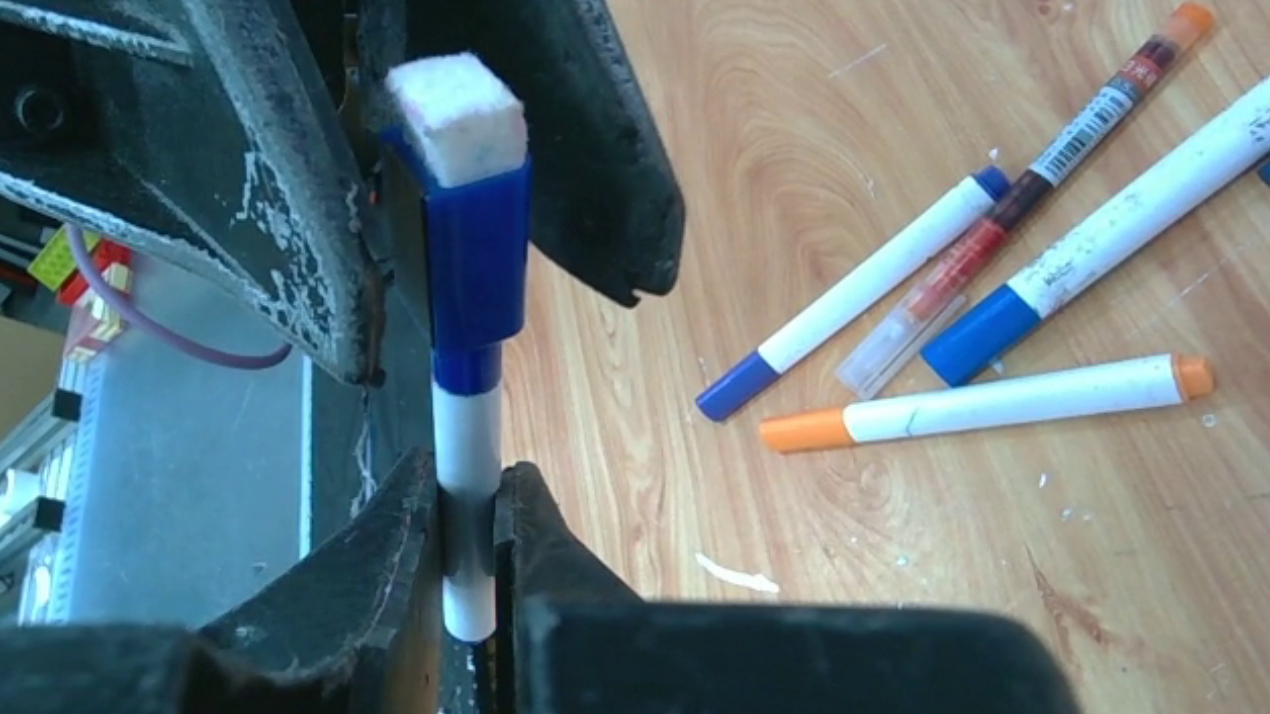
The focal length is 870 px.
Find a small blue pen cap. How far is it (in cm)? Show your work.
Location: (998, 324)
Endpoints: (937, 372), (1023, 302)
Apparent size = √((1023 − 937)² + (372 − 302)²) = 111 px
Real size ≈ 3.0 cm
Depth = focal length × real size / apparent size = 870 × 3.0 / 111 = 23.5 cm
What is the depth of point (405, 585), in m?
0.09
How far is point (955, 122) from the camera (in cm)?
28.9
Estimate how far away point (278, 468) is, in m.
0.53
